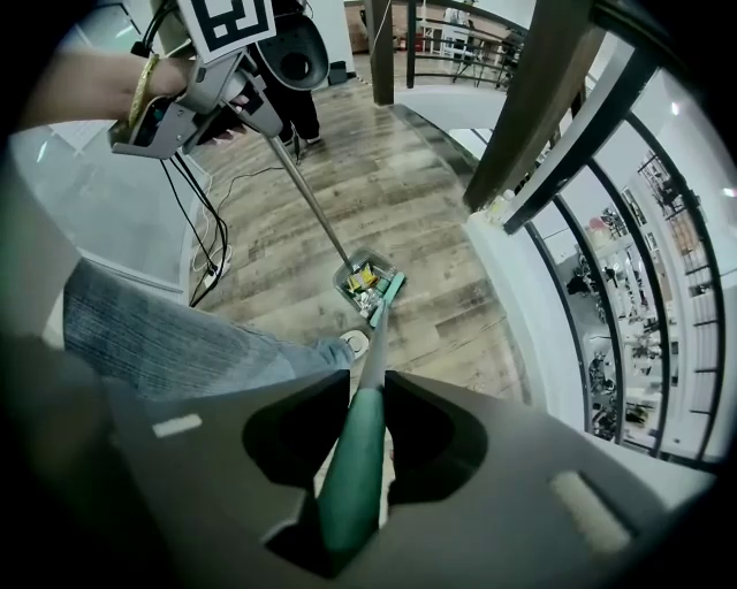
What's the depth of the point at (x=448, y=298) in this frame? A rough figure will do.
72 cm
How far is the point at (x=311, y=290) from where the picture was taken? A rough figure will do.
79 cm
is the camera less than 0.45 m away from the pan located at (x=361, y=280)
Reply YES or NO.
NO
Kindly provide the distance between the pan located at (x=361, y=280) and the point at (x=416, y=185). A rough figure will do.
64 cm
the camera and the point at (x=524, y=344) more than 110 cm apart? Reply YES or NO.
NO
